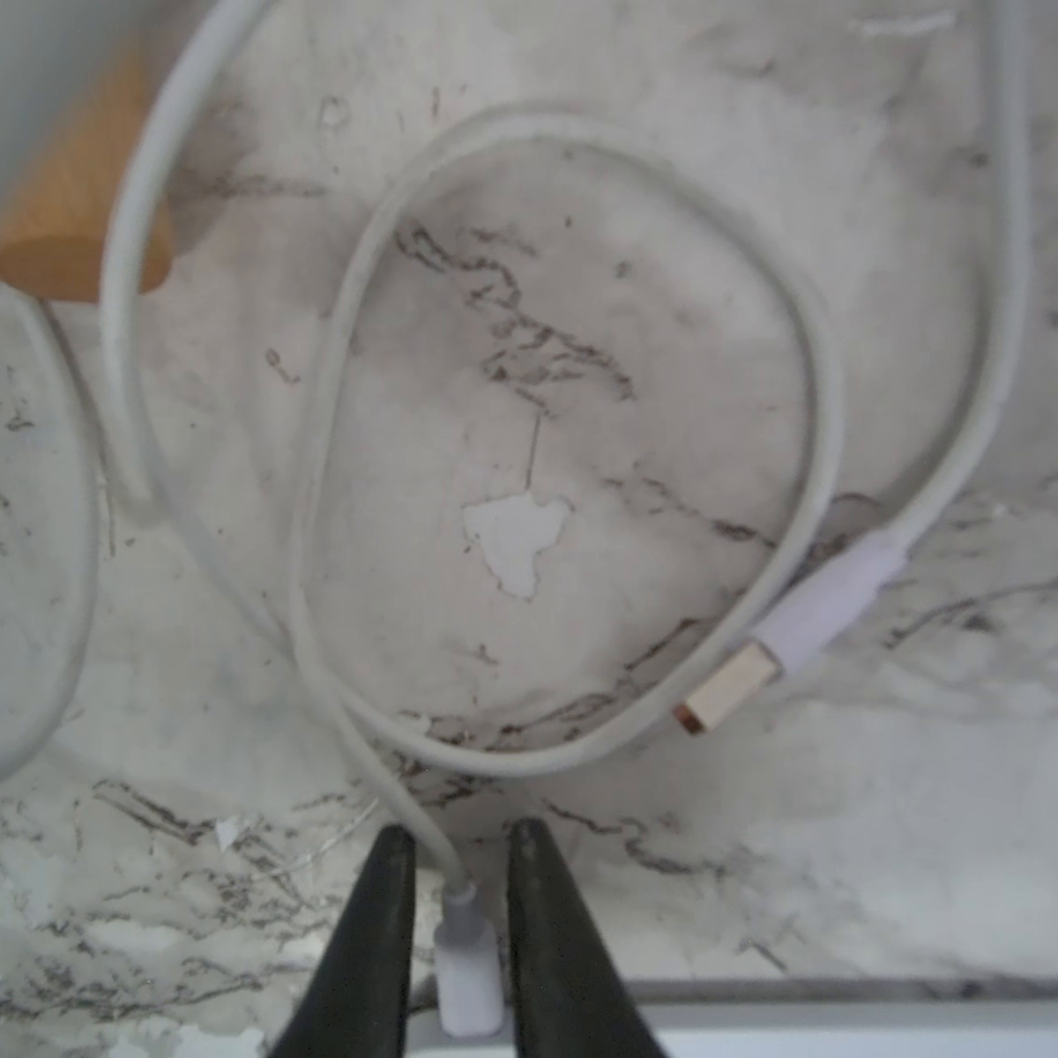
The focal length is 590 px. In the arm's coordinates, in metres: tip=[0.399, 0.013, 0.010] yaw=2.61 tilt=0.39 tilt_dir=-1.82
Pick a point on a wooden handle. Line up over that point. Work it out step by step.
Wooden handle: pixel (78, 210)
Spot straight below the gripper: (451, 846)
Error right in the picture ≈ -0.041 m
Error up in the picture ≈ 0.087 m
Picture right, in the arm's axes = (cos(yaw), sin(yaw)) = (cos(2.61), sin(2.61)) = (-0.862, 0.507)
Picture up, in the arm's axes = (-sin(yaw), cos(yaw)) = (-0.507, -0.862)
Move = error right × picture right + error up × picture up = -0.041 × (-0.862, 0.507) + 0.087 × (-0.507, -0.862) = (-0.009, -0.096) m
Target = tip + move = (0.399, 0.013) + (-0.009, -0.096) = (0.390, -0.083) m
Length of the move = √((-0.009)² + (-0.096)²) = 0.096 m
Lined up before the move (within 0.02 m)? 0.096 ≥ 0.02, so no
